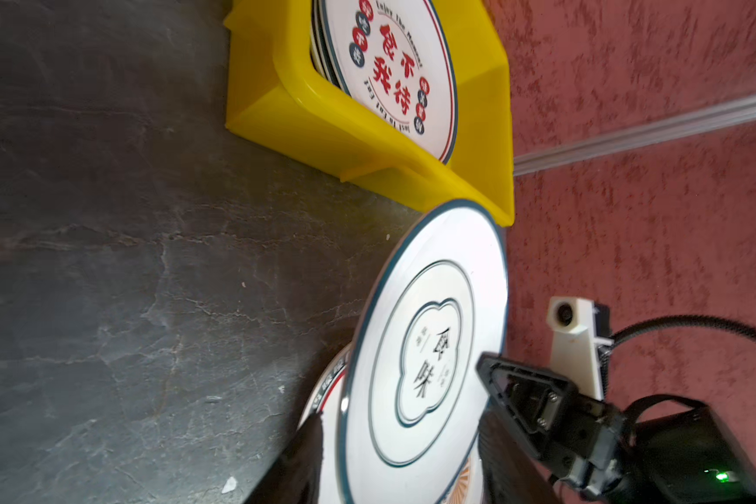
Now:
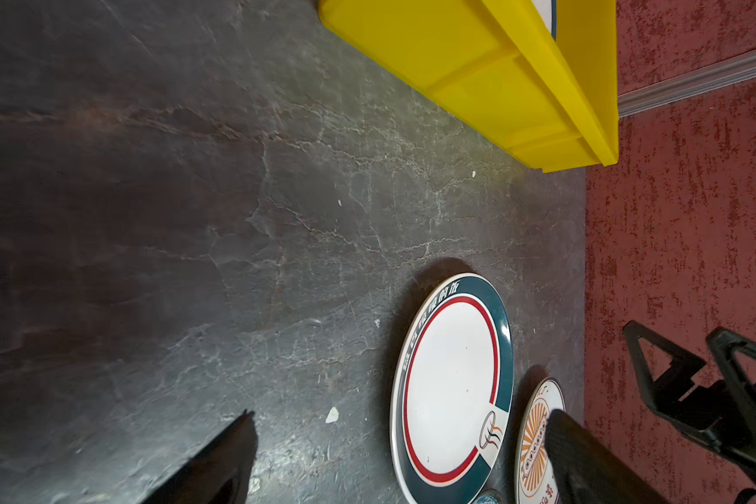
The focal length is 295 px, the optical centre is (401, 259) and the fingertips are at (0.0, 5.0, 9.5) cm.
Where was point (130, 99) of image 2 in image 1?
[21, 225]
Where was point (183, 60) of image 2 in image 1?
[81, 183]
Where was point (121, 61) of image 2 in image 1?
[14, 194]
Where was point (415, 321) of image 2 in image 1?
[319, 383]
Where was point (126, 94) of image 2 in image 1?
[16, 222]
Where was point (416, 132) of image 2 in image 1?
[326, 209]
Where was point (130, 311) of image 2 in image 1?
[7, 421]
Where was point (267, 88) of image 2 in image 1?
[169, 194]
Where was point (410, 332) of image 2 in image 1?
[312, 394]
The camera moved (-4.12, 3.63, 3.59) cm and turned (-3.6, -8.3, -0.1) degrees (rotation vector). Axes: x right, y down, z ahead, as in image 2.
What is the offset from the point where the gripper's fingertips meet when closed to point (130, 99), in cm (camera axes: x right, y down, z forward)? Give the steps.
Match in image 1: (21, 225)
Lens distortion: small
Corrected for the turn = (21, 225) rotated by (3.6, 8.3, 0.1) degrees = (115, 212)
Disparity in y = 212 - 99 = 113 px
Pixels from centre = 212 - 259 = -47 px
Depth = (focal length · move down - pixels from centre · move ahead) / disparity = (295 · 3.63 - (-47) · 3.59) / 113 = (1070.85 - (-168.73)) / 113 = 1239.58 / 113 = 11.0 cm
Right of the camera ≈ -10.1 cm
Down from the camera ≈ -5.6 cm
From the fingertips = (right, down, depth) - fingertips = (-10.1, -5.6, 11.0) - (0.0, 5.0, 9.5) = (-10.1, -10.6, 1.5) cm
Between the fingers? no
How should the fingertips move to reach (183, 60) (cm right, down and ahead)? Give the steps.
Match in image 1: (81, 183)
Lens distortion: small
Corrected for the turn = (81, 183) rotated by (3.6, 8.3, 0.1) degrees = (158, 174)
Disparity in y = 174 - 60 = 114 px
Pixels from centre = 174 - 259 = -85 px
Depth = (focal length · move down - pixels from centre · move ahead) / disparity = (295 · 3.63 - (-85) · 3.59) / 114 = (1070.85 - (-305.15)) / 114 = 1376 / 114 = 12.1 cm
Right of the camera ≈ -9.0 cm
Down from the camera ≈ -7.7 cm
From the fingertips = (right, down, depth) - fingertips = (-9.0, -7.7, 12.1) - (0.0, 5.0, 9.5) = (-9.0, -12.7, 2.6) cm
Between the fingers? no
